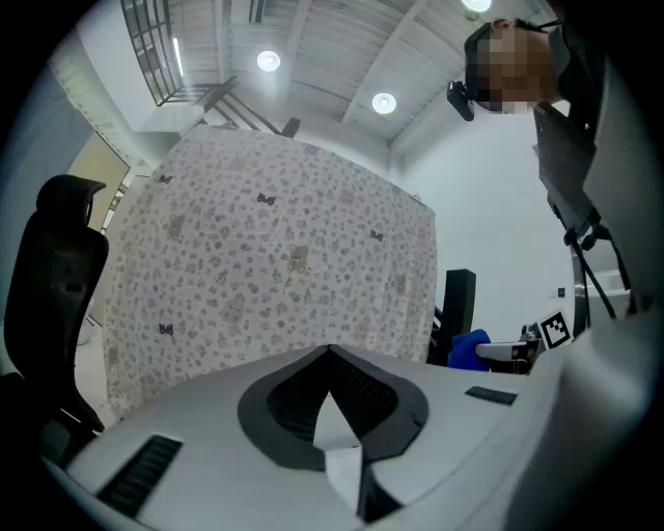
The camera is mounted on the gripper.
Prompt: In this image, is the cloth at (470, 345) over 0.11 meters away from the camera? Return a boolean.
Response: True

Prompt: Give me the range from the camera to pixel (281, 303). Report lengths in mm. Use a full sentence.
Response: Pixel (281, 303) appears at a camera distance of 628 millimeters.

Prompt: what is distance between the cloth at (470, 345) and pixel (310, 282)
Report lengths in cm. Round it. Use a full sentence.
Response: The distance of the cloth at (470, 345) from pixel (310, 282) is about 59 centimeters.

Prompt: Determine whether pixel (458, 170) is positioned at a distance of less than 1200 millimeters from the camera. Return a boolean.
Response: False

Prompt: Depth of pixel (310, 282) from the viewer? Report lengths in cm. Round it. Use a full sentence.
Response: The camera is separated from pixel (310, 282) by 68 centimeters.

